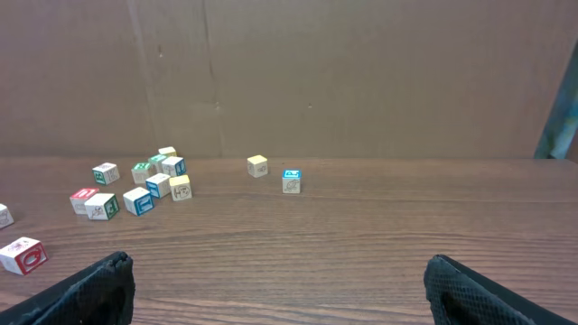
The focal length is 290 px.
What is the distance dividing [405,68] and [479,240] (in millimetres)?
326

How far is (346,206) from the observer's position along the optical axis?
0.458 m

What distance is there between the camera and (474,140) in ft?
1.952

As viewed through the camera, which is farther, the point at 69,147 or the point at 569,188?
the point at 69,147

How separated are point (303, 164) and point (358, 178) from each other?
0.116 m

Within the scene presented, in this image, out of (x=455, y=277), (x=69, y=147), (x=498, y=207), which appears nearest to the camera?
(x=455, y=277)

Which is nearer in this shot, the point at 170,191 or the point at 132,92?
the point at 170,191

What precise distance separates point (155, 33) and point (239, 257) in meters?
0.454

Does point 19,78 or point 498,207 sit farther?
point 19,78

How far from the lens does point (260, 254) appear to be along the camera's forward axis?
1.200 ft

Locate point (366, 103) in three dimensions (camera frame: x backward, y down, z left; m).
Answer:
(-0.580, -0.115, -0.158)

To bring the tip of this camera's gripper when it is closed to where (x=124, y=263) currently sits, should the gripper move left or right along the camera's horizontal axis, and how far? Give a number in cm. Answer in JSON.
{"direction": "left", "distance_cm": 5.0}

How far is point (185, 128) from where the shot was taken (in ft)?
2.100

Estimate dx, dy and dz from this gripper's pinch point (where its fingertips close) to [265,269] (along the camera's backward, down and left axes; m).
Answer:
(-0.247, 0.092, 0.025)

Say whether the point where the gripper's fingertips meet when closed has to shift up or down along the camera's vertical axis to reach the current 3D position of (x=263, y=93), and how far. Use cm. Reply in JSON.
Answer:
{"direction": "up", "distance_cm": 17.1}

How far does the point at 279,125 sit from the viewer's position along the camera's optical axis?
0.616 metres

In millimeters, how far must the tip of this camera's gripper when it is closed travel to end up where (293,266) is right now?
266

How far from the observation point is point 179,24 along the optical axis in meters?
0.545

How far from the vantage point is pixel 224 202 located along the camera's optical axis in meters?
0.477

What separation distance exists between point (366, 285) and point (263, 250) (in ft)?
0.427

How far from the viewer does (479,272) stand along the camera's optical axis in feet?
1.076

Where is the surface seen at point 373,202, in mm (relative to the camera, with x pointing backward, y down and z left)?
(-464, 66, -138)

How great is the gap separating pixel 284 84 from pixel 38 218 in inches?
18.37

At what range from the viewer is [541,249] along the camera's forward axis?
1.172 feet

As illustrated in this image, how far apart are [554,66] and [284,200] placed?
543 mm

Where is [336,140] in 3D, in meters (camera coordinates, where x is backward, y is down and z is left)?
(-0.620, -0.044, -0.105)

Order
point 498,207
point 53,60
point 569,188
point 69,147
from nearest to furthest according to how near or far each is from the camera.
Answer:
point 498,207, point 569,188, point 53,60, point 69,147
